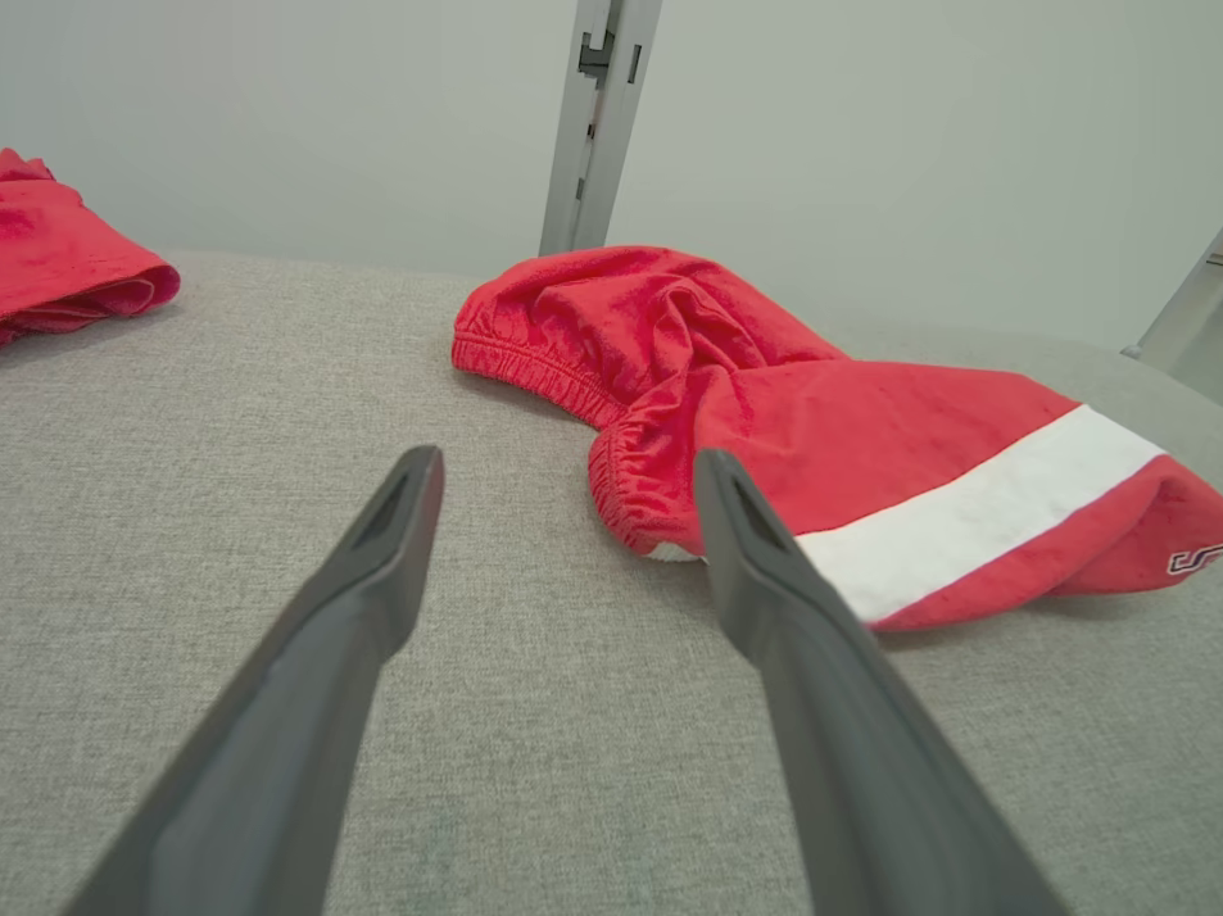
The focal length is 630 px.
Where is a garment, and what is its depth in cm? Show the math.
Location: (830, 427)
Opposite edges: (454, 327), (1165, 587)
Size in the image = √((1165 - 454)² + (587 - 327)²) = 757 px
Actual size ≈ 30.5 cm
Depth = focal length × actual size / size in the image = 630 × 30.5 / 757 = 25.4 cm
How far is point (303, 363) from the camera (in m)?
0.293
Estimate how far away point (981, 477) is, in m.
0.243
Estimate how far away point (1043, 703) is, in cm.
21.3
